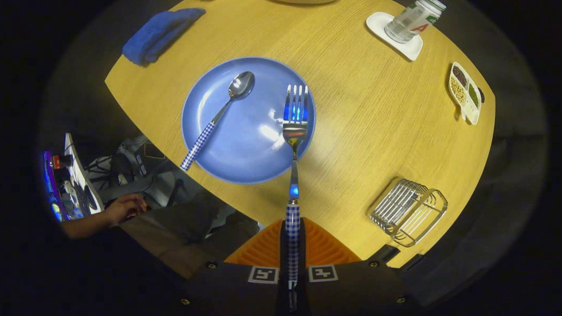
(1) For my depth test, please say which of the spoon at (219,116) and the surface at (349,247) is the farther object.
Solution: That's the surface at (349,247).
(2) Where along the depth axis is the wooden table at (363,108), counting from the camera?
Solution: Estimated at 24.4 cm.
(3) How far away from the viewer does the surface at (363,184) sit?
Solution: I'd say 25.9 cm.
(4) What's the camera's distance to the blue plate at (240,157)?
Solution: I'd say 25.1 cm.
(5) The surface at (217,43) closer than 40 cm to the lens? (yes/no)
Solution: Yes.
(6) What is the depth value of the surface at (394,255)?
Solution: I'd estimate 26.0 cm.
